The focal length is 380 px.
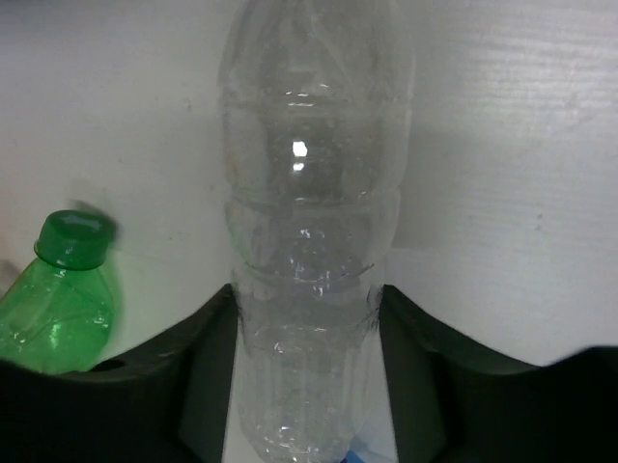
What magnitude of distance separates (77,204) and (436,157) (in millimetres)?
190

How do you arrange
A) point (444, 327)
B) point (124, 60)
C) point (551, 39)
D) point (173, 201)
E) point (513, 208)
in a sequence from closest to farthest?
1. point (444, 327)
2. point (551, 39)
3. point (513, 208)
4. point (124, 60)
5. point (173, 201)

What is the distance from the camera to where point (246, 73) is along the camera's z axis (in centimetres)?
14.3

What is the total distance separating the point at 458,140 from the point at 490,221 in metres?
0.04

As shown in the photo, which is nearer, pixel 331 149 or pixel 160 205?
pixel 331 149

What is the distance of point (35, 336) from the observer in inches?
7.83

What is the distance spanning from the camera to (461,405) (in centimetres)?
6.3

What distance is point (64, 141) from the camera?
195mm

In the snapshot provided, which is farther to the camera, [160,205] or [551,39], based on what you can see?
[160,205]

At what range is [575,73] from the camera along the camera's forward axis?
0.13 metres

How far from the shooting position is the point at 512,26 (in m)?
0.13

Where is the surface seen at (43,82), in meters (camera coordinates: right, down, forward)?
(-0.133, -0.075, 0.185)

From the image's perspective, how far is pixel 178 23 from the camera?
156mm

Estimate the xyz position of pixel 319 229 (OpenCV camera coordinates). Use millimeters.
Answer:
(2, -2, 143)

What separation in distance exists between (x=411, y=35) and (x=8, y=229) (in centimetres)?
25.5

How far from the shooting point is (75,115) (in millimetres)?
187

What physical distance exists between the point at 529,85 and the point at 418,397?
112 millimetres
